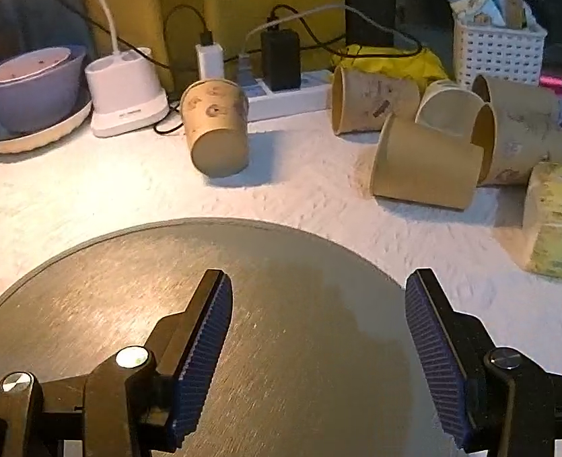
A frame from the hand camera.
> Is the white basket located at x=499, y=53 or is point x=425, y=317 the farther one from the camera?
The white basket located at x=499, y=53
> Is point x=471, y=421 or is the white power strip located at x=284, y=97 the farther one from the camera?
The white power strip located at x=284, y=97
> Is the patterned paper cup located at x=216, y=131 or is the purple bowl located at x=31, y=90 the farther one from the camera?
The purple bowl
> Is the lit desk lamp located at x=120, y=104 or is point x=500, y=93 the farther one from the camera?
The lit desk lamp located at x=120, y=104
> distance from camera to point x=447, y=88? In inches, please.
About 13.4 in
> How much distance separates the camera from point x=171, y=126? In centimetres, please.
About 47.6 cm
